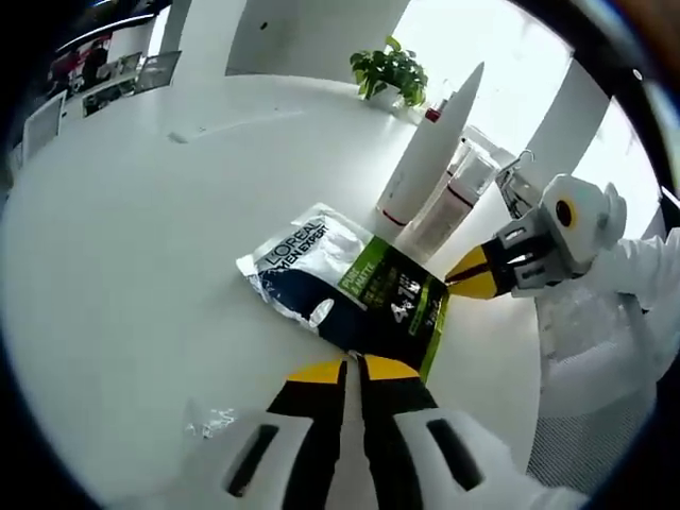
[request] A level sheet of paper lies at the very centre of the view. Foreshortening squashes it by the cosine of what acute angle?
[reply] 44 deg.
